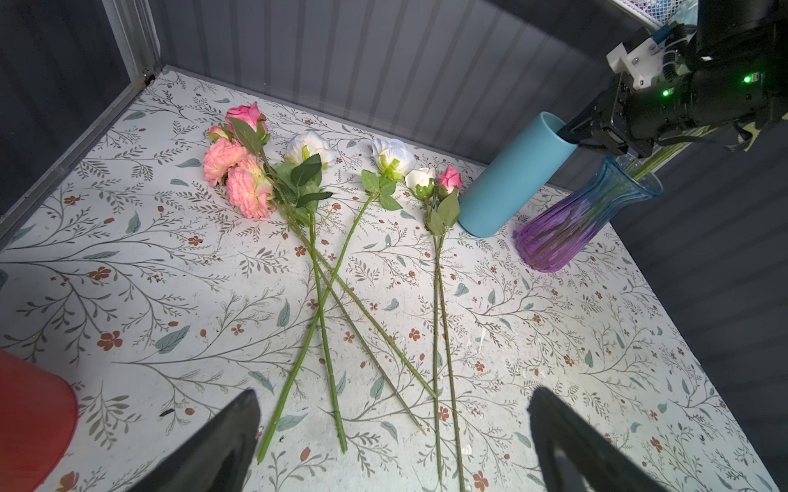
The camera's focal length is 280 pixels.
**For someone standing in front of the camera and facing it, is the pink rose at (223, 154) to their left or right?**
right

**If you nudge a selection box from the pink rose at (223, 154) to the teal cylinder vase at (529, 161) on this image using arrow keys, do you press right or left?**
right

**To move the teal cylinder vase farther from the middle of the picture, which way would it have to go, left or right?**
right

